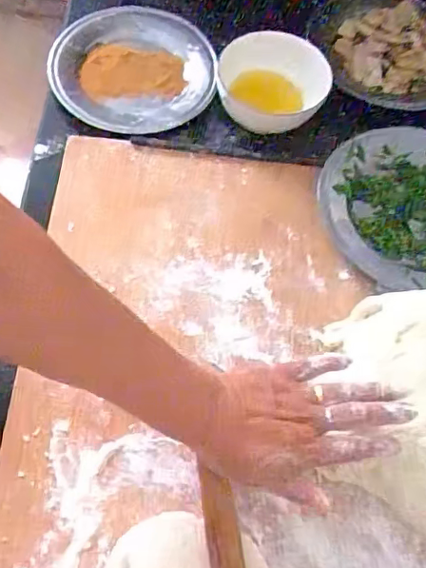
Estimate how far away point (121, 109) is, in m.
0.683
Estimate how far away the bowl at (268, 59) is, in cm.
64.6
